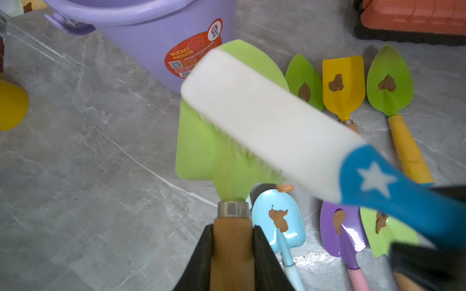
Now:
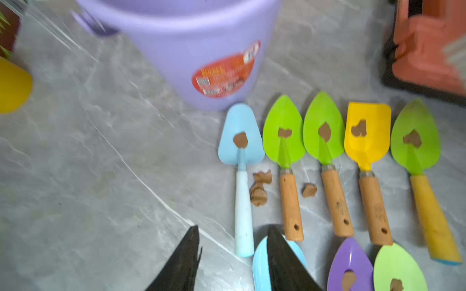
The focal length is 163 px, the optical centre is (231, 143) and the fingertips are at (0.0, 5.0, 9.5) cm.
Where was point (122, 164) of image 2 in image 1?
[124, 155]
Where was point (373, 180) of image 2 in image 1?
[352, 127]
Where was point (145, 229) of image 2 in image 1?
[155, 207]
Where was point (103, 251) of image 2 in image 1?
[122, 231]
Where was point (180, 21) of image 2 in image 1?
[136, 9]
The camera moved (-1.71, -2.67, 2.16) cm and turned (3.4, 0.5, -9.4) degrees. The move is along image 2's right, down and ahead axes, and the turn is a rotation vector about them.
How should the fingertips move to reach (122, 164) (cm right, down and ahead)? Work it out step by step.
Match in image 1: (124, 155)
Lens distortion: small
Corrected for the turn = (124, 155) rotated by (-3.4, -0.5, 9.4) degrees = (120, 147)
Parallax in y = 147 - 164 = -17 px
Pixels from centre = 147 - 143 = 4 px
Depth = (focal length * move down - pixels from centre * move ahead) / parallax = (163 * (-2.67) - 4 * 2.16) / (-17) = (-435.21 - 8.64) / (-17) = -443.85 / (-17) = 26.1 cm
Right of the camera ≈ -17.4 cm
Down from the camera ≈ 3.1 cm
Offset = (right, down, depth) - fingertips = (-17.4, 3.1, 26.1) - (0.0, 5.0, 9.5) = (-17.4, -1.9, 16.6) cm
Between the fingers? no
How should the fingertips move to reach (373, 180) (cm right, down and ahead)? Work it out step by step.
Match in image 1: (352, 127)
Lens distortion: small, but non-square pixels can throw off triangulation
Estimated depth ≈ 22.7 cm
Right of the camera ≈ 19.8 cm
Down from the camera ≈ 4.7 cm
Offset = (right, down, depth) - fingertips = (19.8, 4.7, 22.7) - (0.0, 5.0, 9.5) = (19.8, -0.3, 13.2) cm
Between the fingers? no
